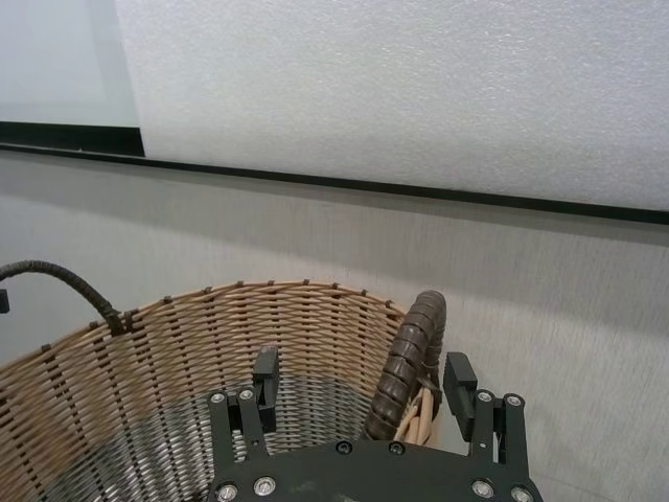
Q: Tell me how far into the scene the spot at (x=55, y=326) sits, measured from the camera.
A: The camera sees the spot at (x=55, y=326) at a depth of 110.2 centimetres.
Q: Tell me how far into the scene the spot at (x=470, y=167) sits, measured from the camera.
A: The camera sees the spot at (x=470, y=167) at a depth of 41.5 centimetres.
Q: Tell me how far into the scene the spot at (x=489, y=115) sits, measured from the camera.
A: The camera sees the spot at (x=489, y=115) at a depth of 38.9 centimetres.
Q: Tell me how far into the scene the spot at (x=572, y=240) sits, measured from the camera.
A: The camera sees the spot at (x=572, y=240) at a depth of 40.8 centimetres.
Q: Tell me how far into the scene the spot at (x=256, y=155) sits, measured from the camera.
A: The camera sees the spot at (x=256, y=155) at a depth of 54.6 centimetres.
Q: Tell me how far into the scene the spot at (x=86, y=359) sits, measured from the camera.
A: The camera sees the spot at (x=86, y=359) at a depth of 38.6 centimetres.
